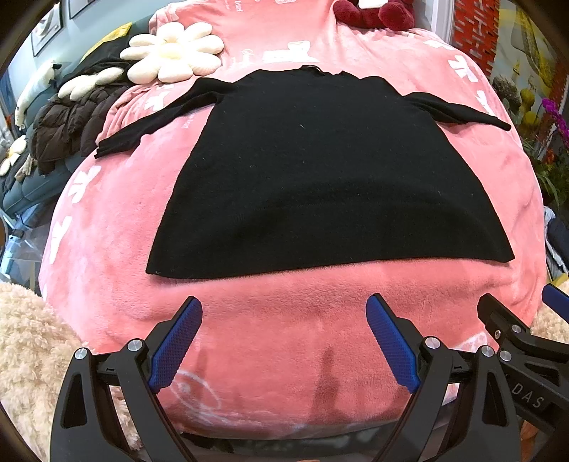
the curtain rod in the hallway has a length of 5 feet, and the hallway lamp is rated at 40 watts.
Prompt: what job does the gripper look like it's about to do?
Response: probably folding a top

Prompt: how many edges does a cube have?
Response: 12 edges

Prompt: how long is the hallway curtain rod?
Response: 5 feet

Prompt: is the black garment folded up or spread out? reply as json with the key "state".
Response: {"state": "spread out"}

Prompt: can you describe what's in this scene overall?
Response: a black long-sleeved top is laid out on a pink blanket with a pale pattern, and black gripper jaws with blue pads reach in from the bottom. around the edges there are white flower-shaped plush things, a dark red plush thing, some dark puffy fabric and a fluffy cream material.

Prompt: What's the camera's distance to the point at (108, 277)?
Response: The depth is 181 mm.

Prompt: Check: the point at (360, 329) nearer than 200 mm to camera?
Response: yes

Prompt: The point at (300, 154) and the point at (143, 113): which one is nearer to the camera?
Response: It's the point at (300, 154).

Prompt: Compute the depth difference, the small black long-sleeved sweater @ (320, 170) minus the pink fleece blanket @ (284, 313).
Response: I'd say 51 mm.

